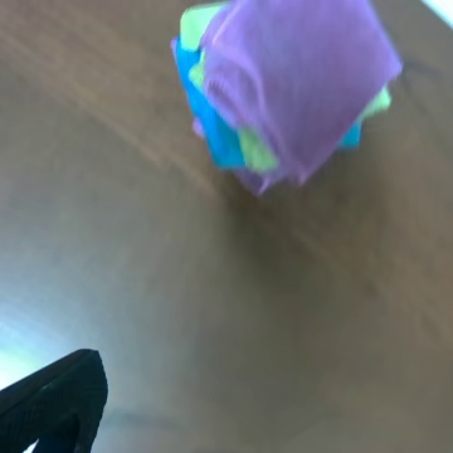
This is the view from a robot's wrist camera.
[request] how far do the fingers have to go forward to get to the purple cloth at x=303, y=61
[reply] roughly 23.4 cm
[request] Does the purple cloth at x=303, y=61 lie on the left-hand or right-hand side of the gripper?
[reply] right
